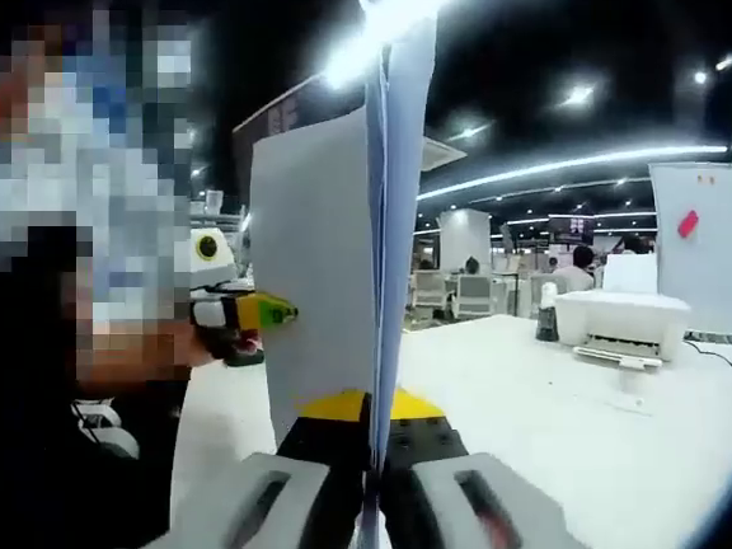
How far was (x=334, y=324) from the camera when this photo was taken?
0.607 feet

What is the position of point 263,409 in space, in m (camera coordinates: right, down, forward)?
(-0.155, 0.205, 0.346)

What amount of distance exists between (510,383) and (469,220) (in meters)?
5.75

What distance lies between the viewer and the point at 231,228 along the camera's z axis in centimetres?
442.4

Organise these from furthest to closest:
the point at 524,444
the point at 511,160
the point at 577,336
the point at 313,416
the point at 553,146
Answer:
the point at 511,160 → the point at 553,146 → the point at 577,336 → the point at 524,444 → the point at 313,416

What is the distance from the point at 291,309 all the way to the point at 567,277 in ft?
7.77

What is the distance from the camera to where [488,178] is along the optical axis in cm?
413.3

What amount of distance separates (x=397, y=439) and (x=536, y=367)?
571mm

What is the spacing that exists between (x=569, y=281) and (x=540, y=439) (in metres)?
2.12

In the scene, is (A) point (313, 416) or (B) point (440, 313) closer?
(A) point (313, 416)

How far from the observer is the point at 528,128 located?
261.8cm

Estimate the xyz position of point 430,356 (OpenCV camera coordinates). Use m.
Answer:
(0.156, 0.201, 0.620)

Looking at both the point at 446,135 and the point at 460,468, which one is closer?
the point at 460,468

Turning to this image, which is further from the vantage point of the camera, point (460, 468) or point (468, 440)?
point (468, 440)

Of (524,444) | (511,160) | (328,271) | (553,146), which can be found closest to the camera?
(328,271)

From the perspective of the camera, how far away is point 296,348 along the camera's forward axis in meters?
0.20

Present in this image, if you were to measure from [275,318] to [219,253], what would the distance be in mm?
120

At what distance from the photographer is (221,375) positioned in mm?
445

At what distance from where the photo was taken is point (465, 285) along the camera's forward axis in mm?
3019

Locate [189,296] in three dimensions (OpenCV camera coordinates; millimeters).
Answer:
(-175, 23, 225)

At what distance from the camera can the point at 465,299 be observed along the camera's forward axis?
9.939 feet

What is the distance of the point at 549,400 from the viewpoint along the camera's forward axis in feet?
1.09

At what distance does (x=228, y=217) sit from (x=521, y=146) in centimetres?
498.6
